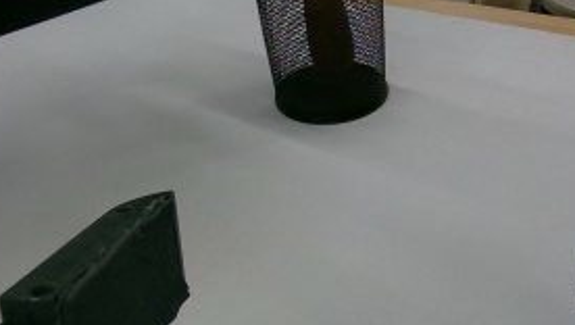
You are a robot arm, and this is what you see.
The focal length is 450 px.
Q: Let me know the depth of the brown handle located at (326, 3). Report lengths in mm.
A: 260
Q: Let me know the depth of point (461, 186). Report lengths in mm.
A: 236
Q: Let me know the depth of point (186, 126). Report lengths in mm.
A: 328
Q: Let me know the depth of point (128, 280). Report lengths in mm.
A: 74
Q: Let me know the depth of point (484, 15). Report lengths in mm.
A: 454
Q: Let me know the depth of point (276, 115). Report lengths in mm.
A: 322
